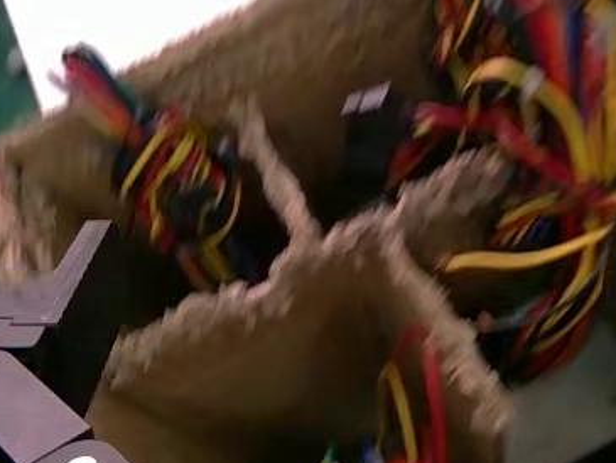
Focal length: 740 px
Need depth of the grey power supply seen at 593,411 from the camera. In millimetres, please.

I'd estimate 302 mm.

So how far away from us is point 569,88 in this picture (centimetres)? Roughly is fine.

Maybe 21 cm.

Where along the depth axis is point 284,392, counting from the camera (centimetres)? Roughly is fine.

I'd say 30 cm.

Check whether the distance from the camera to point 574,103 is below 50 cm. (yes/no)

Yes

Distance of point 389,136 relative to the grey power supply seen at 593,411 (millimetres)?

Straight line: 149 mm.

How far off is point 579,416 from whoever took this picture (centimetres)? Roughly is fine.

Around 30 cm.

